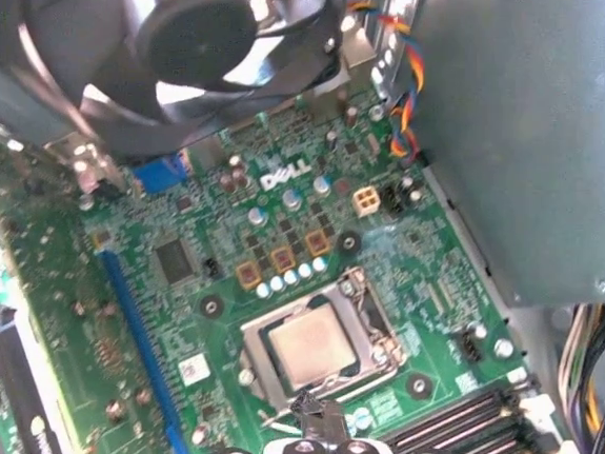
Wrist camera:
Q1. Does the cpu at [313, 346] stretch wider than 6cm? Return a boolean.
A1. false

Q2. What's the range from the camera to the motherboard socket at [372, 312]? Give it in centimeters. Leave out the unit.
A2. 20.2

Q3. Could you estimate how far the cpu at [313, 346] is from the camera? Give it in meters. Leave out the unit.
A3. 0.197

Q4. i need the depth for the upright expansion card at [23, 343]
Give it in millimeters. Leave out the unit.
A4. 137

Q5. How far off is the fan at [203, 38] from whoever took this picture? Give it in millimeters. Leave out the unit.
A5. 119

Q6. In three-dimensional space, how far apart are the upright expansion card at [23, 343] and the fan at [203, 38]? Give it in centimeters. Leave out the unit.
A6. 11.4

